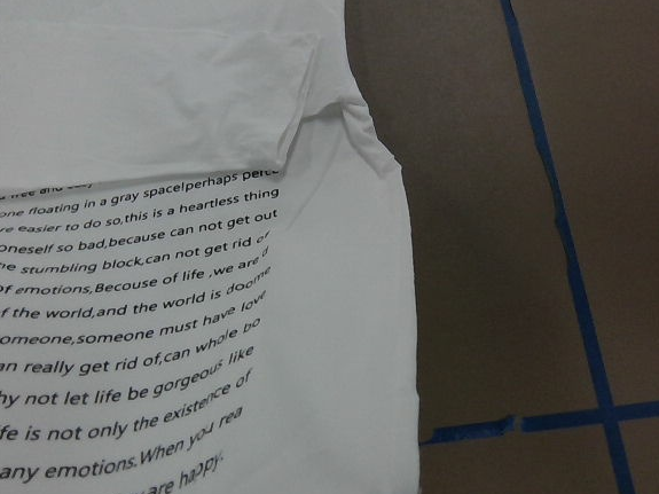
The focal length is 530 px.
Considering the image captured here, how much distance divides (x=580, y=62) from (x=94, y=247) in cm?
40.7

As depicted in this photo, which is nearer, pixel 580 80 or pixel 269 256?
pixel 269 256

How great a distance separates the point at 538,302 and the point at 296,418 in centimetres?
19.5

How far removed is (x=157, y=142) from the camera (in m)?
0.377

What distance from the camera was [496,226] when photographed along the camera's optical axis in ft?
1.305

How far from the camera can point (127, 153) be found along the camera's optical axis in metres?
0.376

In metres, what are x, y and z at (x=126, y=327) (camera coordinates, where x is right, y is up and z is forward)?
(-0.132, -0.052, 0.348)

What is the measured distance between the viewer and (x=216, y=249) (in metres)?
0.380

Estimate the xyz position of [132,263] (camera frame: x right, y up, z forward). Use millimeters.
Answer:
(-138, -11, 375)

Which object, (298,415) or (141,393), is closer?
(298,415)

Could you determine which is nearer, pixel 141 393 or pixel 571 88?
pixel 141 393

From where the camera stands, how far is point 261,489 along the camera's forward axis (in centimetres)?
28.5

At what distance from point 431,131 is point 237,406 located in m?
0.259

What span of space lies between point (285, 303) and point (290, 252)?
1.65 inches

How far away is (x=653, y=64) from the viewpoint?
1.389ft

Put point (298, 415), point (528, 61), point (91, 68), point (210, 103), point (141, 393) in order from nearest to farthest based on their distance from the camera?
point (298, 415)
point (141, 393)
point (210, 103)
point (91, 68)
point (528, 61)

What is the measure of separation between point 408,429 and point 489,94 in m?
0.284

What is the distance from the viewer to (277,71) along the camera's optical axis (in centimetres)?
39.3

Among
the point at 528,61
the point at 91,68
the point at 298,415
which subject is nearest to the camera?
the point at 298,415

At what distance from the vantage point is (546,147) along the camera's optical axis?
0.412m

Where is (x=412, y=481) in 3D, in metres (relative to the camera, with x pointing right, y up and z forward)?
(0.040, -0.113, 0.252)

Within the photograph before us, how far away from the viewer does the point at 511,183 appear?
1.333 ft

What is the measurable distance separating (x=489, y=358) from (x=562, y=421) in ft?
0.199
